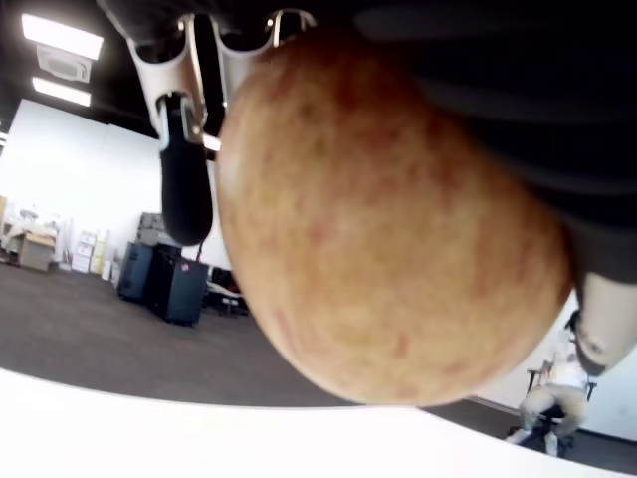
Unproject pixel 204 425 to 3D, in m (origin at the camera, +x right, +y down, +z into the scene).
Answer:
(-0.154, 0.255, 0.516)

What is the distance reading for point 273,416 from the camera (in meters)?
0.625

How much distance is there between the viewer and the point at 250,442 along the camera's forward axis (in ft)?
1.643

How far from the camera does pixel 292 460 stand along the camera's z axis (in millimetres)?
475

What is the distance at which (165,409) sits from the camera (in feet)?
1.721

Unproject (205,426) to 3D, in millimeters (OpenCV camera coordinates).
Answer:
(-152, 255, 512)

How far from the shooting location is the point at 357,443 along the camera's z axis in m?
0.584

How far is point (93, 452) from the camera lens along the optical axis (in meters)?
0.336

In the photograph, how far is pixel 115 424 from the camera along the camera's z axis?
1.392 ft

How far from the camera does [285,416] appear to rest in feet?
2.092
